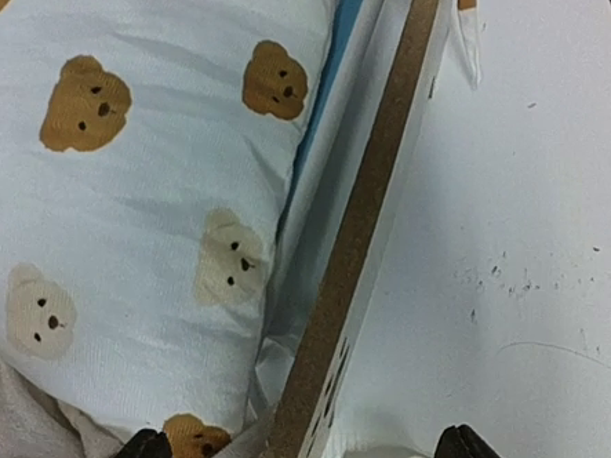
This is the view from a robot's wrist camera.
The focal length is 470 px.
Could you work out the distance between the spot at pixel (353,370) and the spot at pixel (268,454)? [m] 0.157m
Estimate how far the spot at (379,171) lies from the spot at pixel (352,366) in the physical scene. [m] Around 0.168m.
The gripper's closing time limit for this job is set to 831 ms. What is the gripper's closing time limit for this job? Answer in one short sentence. The gripper's closing time limit is 831 ms.
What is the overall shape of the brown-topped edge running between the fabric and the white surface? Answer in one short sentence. It is a long, narrow strip.
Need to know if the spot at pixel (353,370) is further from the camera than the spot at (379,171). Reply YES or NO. YES
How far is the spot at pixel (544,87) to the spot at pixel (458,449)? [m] Best guess: 0.333m.
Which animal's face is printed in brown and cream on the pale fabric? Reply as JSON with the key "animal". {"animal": "bear"}
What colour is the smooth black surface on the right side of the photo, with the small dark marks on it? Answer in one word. White
